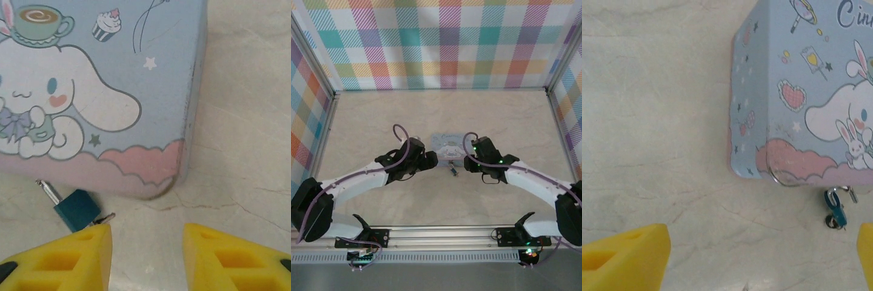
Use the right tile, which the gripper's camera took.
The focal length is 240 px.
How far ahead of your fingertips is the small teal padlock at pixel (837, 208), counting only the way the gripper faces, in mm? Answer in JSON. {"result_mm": 105}
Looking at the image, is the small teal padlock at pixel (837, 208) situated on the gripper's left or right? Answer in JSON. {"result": "right"}
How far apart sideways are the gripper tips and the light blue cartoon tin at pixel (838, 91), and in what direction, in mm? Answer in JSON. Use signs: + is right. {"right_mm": 47}
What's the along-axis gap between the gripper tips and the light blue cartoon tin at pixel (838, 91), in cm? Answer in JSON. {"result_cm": 8}
